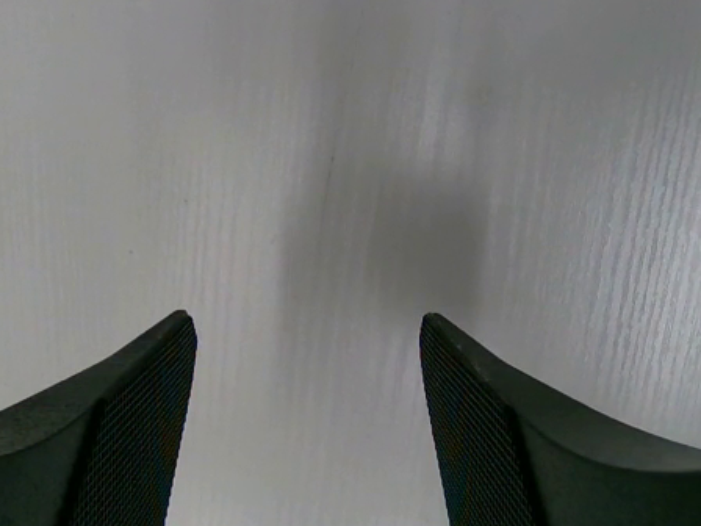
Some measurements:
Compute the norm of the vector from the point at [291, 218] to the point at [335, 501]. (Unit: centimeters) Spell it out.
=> Ten centimetres
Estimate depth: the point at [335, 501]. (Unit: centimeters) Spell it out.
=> Twenty-two centimetres
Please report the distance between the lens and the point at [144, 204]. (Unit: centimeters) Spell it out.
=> Twenty-one centimetres
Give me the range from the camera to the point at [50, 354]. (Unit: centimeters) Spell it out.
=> Twenty-four centimetres
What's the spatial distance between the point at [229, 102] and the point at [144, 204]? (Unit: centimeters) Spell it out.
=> Five centimetres
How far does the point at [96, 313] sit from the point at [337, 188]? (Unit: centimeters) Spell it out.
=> Eleven centimetres
